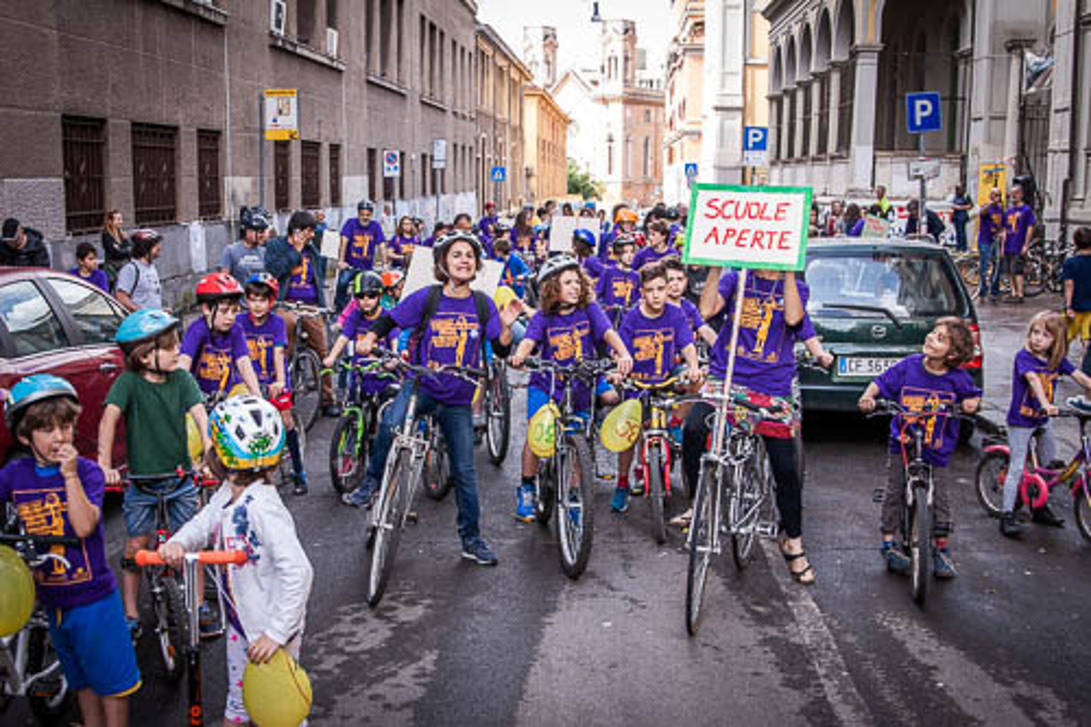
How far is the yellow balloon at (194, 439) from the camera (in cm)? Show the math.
Endpoints: (189, 414), (197, 462)
True size ≈ 22.8 cm
Size in the image = √((197 − 189)² + (462 − 414)²) = 49 px
Focal length ≈ 1180 px
Depth = focal length × true size ÷ size in the image = 1180 × 22.8 ÷ 49 = 549.1 cm
